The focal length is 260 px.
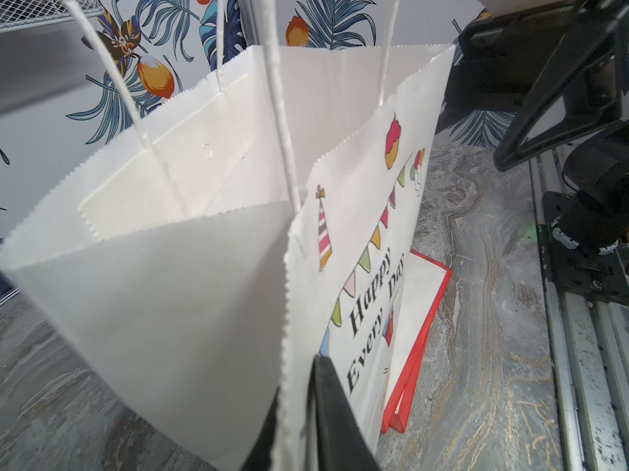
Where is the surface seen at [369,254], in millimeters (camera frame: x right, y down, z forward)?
(29, 9, 139)

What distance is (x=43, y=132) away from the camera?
42.5 cm

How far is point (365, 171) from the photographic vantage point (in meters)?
0.116

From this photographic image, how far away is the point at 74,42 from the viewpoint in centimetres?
42.6

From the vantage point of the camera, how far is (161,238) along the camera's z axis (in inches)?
3.11

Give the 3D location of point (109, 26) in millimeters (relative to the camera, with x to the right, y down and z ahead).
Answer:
(-375, -358, 459)

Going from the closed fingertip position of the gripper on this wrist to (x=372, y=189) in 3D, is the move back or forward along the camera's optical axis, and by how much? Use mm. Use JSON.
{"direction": "forward", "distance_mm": 30}

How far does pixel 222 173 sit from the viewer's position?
0.191m

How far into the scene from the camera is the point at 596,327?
0.320 m

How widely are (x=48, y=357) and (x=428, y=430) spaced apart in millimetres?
457

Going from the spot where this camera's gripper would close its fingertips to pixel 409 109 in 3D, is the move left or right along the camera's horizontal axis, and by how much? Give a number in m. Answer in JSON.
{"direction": "right", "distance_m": 0.053}

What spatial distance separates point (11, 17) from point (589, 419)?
71.2cm

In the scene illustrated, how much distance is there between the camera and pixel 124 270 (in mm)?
82

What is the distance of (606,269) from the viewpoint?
34.6 centimetres

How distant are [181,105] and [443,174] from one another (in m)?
0.517

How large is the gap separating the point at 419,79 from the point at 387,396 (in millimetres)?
275

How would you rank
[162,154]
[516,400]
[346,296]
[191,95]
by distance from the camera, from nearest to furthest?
[346,296], [162,154], [191,95], [516,400]

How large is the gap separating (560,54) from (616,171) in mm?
232

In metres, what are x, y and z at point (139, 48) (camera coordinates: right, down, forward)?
(-0.354, -0.354, 0.512)

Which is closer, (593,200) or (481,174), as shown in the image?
(593,200)

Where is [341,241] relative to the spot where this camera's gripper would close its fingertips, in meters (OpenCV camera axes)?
(0.012, -0.044, 0.009)

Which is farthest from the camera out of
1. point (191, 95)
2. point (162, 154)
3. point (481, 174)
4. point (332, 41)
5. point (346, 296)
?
point (332, 41)

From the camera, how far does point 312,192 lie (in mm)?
79

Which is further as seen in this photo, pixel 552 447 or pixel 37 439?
pixel 37 439

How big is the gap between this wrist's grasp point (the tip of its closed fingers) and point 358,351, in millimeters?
48

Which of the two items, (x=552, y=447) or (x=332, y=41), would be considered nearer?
(x=552, y=447)

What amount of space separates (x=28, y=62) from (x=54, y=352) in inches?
15.99
